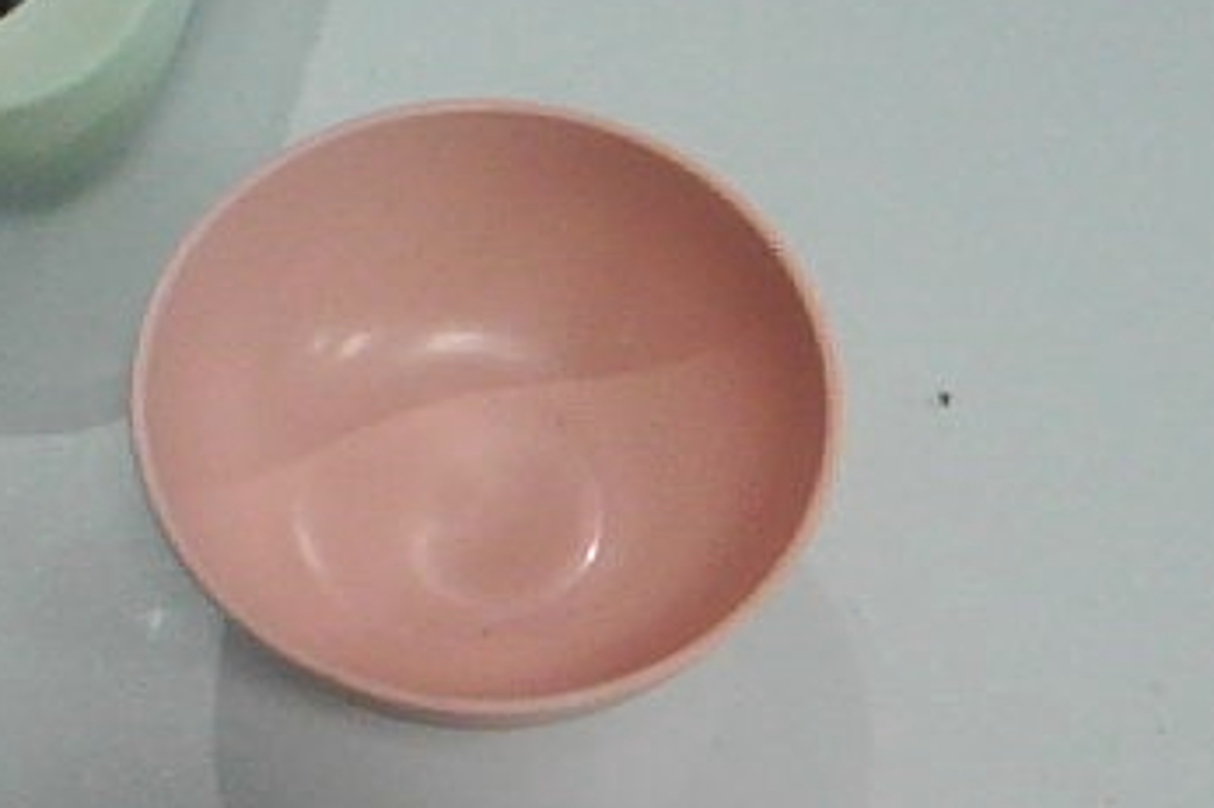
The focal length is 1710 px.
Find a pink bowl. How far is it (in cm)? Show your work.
Pixel: (484, 383)
Endpoints: (256, 633), (709, 180)
Apparent size = √((709 − 256)² + (633 − 180)²) = 641 px
Physical size ≈ 12.8 cm
Distance from the camera = focal length × physical size ÷ apparent size = 1710 × 12.8 ÷ 641 = 34.1 cm
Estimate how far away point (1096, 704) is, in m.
0.348
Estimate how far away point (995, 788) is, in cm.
34.1
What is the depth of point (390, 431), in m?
0.358
